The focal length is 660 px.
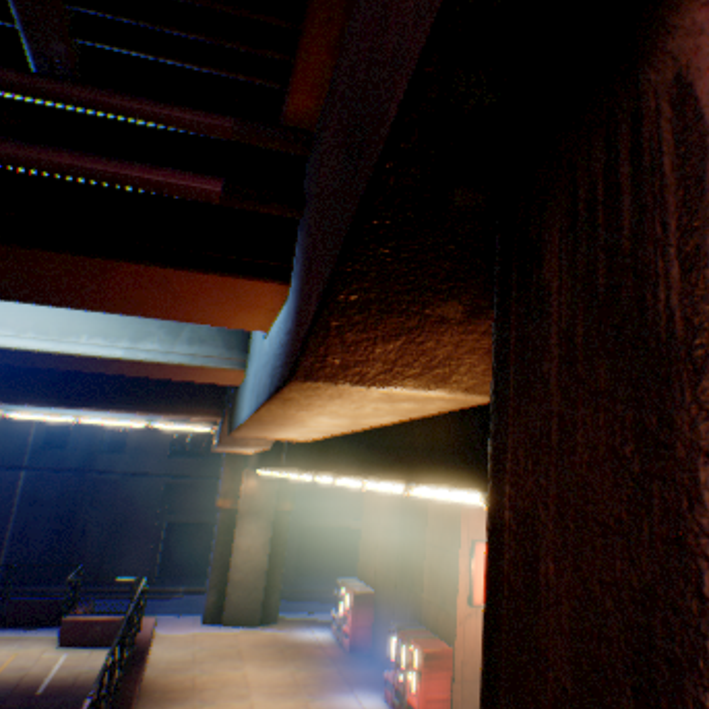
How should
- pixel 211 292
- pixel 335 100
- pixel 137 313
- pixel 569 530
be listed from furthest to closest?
pixel 137 313 → pixel 211 292 → pixel 335 100 → pixel 569 530

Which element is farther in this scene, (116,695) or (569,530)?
(116,695)

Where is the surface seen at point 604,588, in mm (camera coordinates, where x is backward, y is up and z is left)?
(-1685, -579, -639)

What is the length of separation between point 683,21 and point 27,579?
44.7m

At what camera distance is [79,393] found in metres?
20.8

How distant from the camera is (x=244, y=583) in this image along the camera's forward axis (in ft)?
99.7

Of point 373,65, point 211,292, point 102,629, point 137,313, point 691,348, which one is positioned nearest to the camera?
point 691,348

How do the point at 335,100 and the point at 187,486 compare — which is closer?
the point at 335,100

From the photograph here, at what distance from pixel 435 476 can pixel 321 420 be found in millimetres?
2353

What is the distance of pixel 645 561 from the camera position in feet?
5.01

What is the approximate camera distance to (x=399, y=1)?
2.43m

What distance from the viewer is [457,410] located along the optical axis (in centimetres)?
546

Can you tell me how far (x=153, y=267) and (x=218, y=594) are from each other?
90.6 feet

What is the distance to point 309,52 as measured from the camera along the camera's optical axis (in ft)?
14.4

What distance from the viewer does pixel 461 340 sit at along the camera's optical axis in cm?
385

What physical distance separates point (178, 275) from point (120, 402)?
1653 centimetres

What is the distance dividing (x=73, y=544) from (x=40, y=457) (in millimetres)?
5465

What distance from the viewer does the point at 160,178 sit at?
489cm

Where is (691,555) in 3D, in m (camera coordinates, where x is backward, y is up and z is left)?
(-1.39, -0.42, -0.72)

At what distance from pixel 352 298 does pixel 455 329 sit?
666 mm

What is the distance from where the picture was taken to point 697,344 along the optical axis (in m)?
1.43

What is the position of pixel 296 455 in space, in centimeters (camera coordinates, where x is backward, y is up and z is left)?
(-1484, -204, 110)

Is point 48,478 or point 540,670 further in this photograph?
point 48,478
